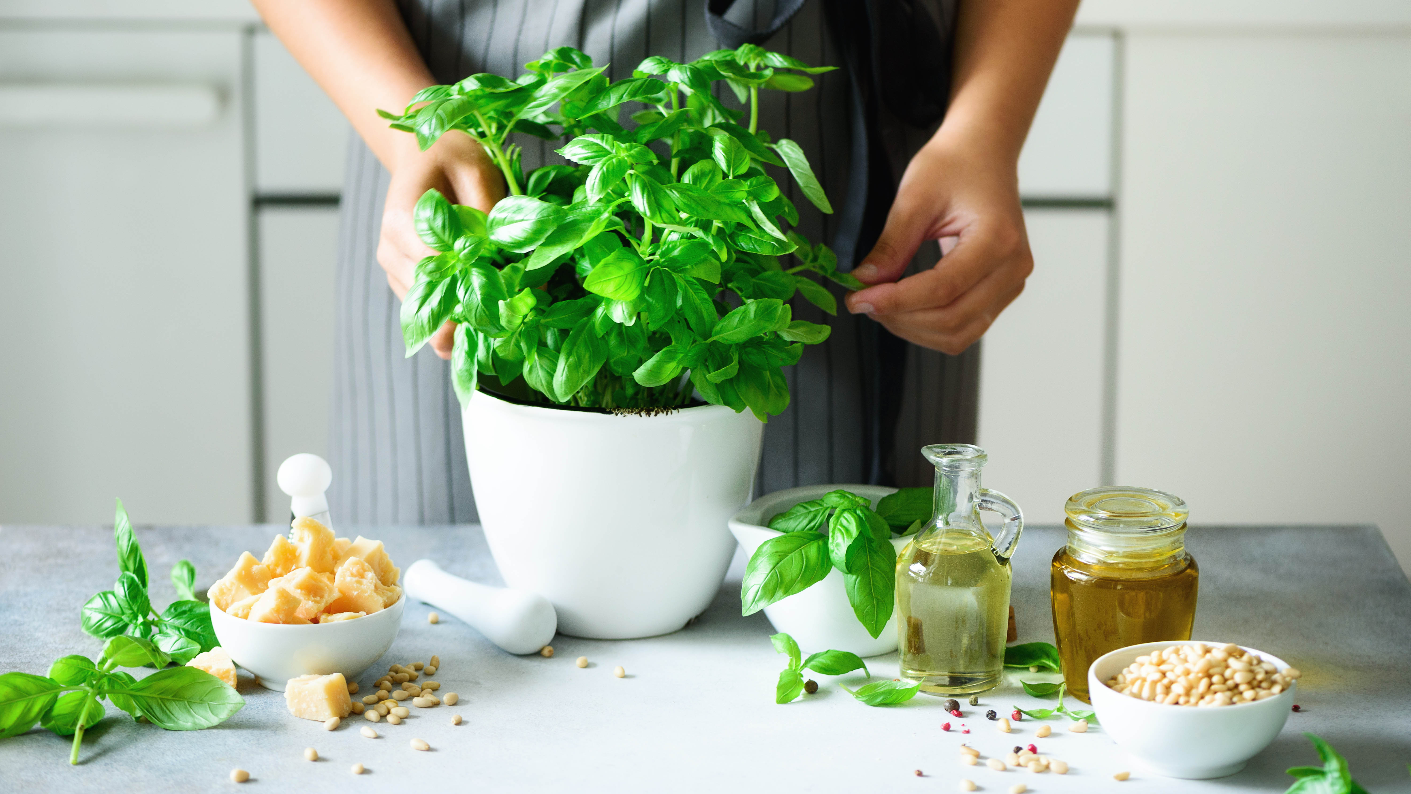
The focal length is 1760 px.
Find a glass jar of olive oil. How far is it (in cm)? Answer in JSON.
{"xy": [1119, 577], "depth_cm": 96.8}
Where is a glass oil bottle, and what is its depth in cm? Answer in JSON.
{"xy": [956, 579], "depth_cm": 99.2}
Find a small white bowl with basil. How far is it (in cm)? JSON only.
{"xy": [813, 570], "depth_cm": 100.3}
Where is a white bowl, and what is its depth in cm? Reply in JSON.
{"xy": [1186, 724], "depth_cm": 89.2}
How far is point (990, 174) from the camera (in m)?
1.212
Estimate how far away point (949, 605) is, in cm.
99.5
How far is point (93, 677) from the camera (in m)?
0.971
